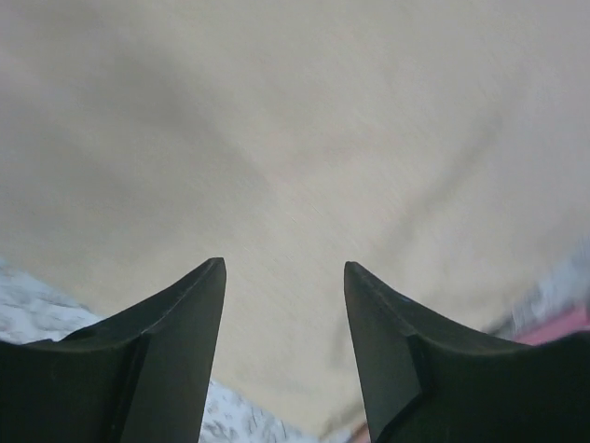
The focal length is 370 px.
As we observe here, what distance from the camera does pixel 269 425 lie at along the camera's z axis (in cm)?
32.1

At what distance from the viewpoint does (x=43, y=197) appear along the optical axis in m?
0.187

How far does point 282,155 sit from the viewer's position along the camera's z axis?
0.212 metres

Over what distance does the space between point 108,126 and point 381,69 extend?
0.148 meters

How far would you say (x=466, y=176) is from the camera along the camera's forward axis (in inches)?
9.97

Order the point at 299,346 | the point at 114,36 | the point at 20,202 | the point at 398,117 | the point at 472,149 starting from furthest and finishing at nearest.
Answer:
the point at 299,346
the point at 472,149
the point at 398,117
the point at 20,202
the point at 114,36

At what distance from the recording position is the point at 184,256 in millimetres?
224

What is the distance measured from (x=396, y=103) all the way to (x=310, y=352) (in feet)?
0.641

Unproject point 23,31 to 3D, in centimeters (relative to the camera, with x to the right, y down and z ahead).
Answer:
(-11.8, -8.3, 15.5)

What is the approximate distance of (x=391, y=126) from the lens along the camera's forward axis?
22.1cm

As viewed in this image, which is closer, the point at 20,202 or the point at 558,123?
the point at 20,202

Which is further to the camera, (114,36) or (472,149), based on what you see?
(472,149)

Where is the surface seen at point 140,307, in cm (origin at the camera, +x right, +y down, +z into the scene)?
(-4.0, 2.2, 9.2)

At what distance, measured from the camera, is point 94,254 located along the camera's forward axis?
0.684ft

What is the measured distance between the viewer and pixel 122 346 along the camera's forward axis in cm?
6.0

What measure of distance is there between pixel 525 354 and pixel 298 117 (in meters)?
0.180

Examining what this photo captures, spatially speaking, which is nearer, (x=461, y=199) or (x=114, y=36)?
(x=114, y=36)

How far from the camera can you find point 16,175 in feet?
0.588

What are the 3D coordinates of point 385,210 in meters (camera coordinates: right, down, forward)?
(0.061, -0.008, 0.248)

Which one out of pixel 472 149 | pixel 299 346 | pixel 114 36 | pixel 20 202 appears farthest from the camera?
pixel 299 346

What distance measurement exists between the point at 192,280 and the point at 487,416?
88 mm

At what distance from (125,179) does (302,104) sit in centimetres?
10.4

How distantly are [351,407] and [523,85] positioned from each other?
29.5 centimetres
